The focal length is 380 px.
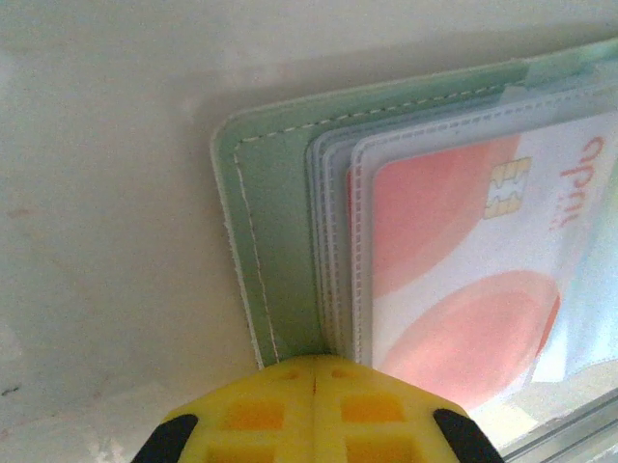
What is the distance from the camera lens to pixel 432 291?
82 mm

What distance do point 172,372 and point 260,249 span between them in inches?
1.27

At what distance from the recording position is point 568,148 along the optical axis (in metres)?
0.074

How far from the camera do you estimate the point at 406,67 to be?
0.213ft

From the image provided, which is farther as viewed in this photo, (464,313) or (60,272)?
(464,313)

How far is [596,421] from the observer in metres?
0.203

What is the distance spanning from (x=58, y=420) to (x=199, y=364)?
2.7 cm

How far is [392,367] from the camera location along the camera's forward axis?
0.090 meters

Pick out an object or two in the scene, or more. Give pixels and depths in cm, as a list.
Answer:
- white-and-red card [454, 289]: 8.4 cm

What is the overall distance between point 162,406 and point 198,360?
14 millimetres

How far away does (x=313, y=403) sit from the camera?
0.066 meters

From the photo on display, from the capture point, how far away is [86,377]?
0.069 meters

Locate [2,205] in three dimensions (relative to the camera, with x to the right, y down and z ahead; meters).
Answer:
(-0.042, -0.003, 0.051)

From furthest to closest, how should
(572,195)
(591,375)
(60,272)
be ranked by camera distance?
(591,375)
(572,195)
(60,272)

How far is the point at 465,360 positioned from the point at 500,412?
73 mm

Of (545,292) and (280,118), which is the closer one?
(280,118)

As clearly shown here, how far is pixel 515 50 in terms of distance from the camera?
7.2 cm

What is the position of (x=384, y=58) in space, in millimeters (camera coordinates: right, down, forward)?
(13, -29, 63)
